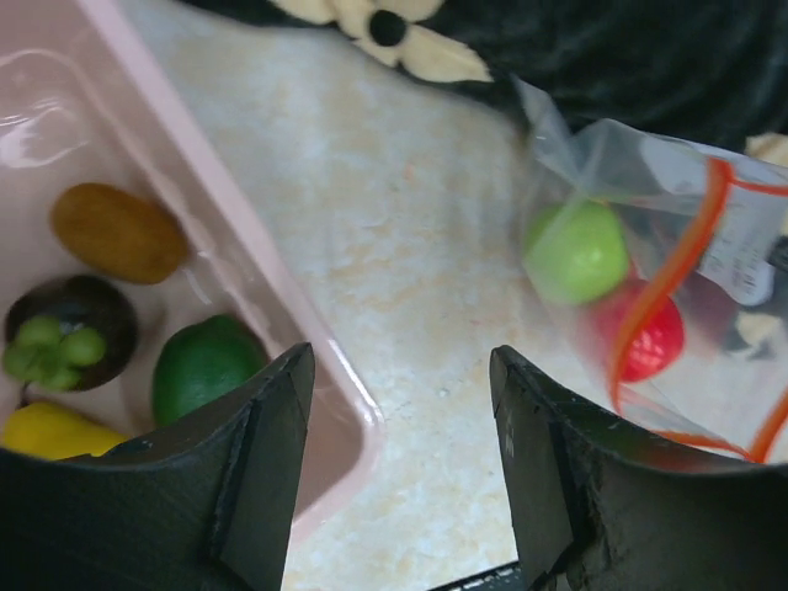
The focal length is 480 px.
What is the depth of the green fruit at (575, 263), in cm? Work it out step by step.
Physical size ≈ 6.9 cm
Opposite edges: (570, 206), (580, 303)
Apparent size = √((580 - 570)² + (303 - 206)²) = 98 px
Depth = focal length × physical size / apparent size = 480 × 6.9 / 98 = 33.8 cm
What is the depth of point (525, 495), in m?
0.109
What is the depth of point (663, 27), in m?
0.302
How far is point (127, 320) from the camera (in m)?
0.270
